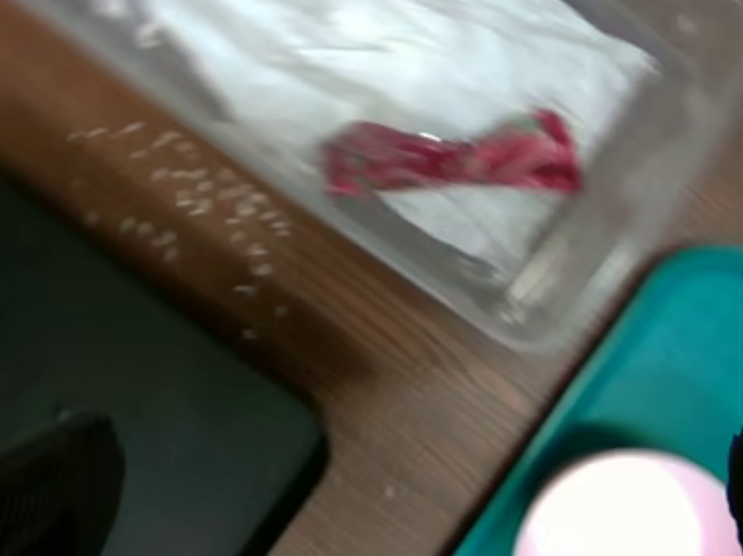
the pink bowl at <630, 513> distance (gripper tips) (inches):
11
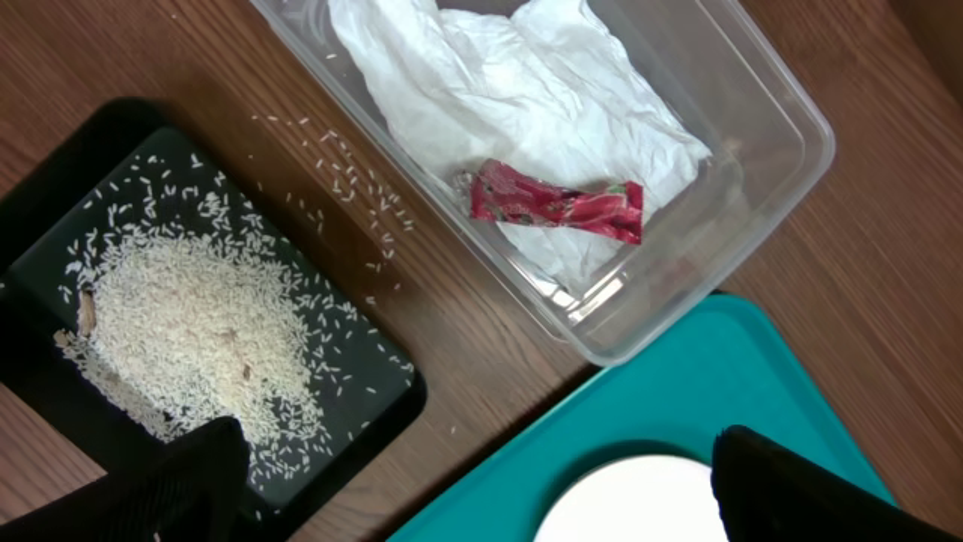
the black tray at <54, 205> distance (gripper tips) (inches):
15
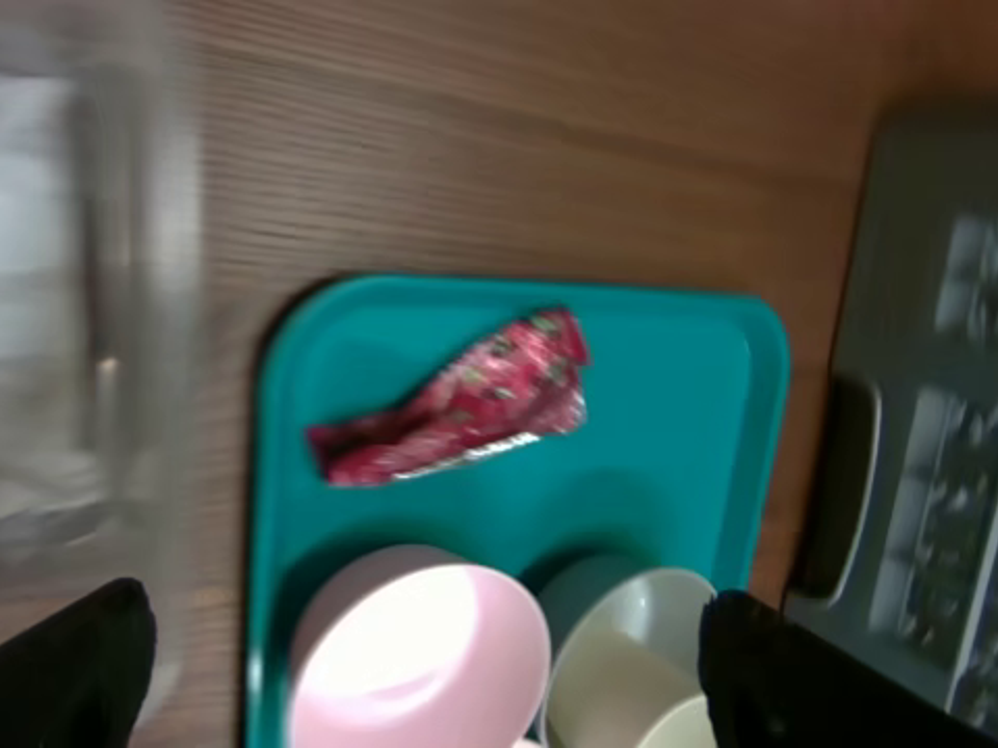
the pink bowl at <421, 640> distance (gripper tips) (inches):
10
